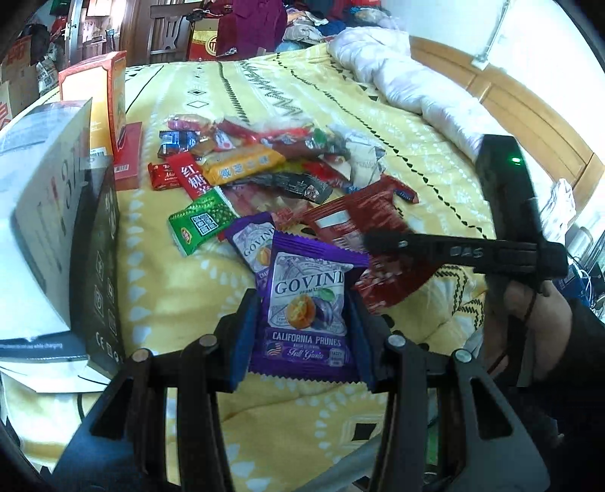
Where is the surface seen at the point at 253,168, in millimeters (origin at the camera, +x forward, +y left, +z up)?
(243, 49, 79)

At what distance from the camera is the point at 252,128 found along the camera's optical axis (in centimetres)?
31.6

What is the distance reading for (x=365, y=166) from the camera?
315 millimetres

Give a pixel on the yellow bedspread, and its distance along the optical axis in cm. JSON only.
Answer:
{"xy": [182, 295], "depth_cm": 16.0}

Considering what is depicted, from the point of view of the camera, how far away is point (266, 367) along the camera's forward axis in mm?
88

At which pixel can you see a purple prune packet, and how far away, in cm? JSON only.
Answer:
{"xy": [306, 299], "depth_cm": 10.5}

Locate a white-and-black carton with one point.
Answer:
[57,235]

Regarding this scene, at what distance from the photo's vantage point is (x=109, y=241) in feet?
0.47

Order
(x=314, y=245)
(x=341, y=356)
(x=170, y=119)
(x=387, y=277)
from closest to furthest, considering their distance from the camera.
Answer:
(x=341, y=356) → (x=314, y=245) → (x=387, y=277) → (x=170, y=119)

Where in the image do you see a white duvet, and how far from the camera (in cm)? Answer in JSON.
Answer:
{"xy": [408, 87], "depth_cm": 65.3}

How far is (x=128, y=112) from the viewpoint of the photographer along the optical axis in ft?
1.08

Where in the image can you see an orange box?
(95,98)

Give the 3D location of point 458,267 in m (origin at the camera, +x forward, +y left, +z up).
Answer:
(0.250, -0.207, -0.034)

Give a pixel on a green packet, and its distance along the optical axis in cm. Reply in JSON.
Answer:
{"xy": [200, 223], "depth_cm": 20.2}

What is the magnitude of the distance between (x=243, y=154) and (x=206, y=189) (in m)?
0.06

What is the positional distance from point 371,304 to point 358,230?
61 mm

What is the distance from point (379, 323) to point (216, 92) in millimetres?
620

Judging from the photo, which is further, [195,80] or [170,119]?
[195,80]

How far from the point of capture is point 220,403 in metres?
0.12

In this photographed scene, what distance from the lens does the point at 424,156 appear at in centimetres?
50.4

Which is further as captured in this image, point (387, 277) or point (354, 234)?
point (354, 234)

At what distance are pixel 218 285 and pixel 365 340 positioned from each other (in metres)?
0.13

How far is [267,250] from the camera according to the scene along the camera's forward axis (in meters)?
0.20
